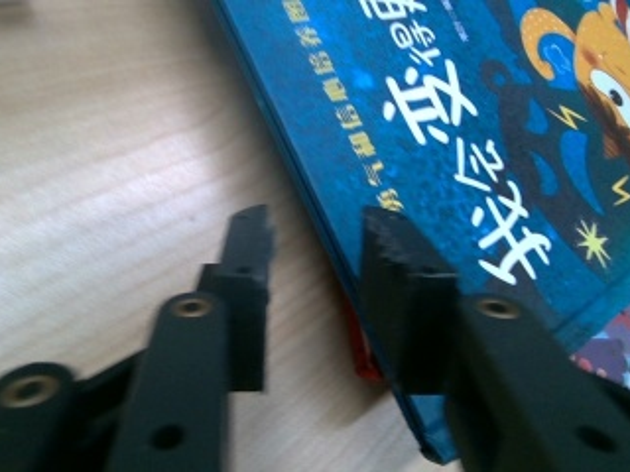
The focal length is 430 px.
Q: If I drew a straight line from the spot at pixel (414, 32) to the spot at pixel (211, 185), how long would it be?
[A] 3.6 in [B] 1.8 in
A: [A] 3.6 in
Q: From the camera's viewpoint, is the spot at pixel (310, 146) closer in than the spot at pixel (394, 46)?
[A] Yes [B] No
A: [A] Yes
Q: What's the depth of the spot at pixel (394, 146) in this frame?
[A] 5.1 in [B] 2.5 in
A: [A] 5.1 in
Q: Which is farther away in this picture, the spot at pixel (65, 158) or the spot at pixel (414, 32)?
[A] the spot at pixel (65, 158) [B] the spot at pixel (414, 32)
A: [B] the spot at pixel (414, 32)
